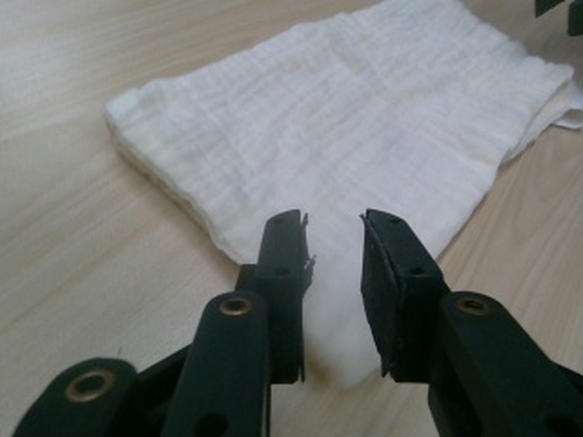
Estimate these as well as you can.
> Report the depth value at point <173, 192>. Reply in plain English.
Seen from the camera, point <173, 192> lies at a depth of 15.6 centimeters.
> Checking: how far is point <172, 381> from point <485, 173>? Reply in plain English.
Going straight from point <172, 381> to point <485, 173> covers 18.5 centimeters.
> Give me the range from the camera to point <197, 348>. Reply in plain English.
Point <197, 348> has a depth from the camera of 6.1 centimeters.
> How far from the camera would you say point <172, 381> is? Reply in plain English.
Point <172, 381> appears at a camera distance of 6.6 centimeters.
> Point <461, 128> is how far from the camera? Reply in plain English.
Measured from the camera, point <461, 128> is 21.7 centimeters away.
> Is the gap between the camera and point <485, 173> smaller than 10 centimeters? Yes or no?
no
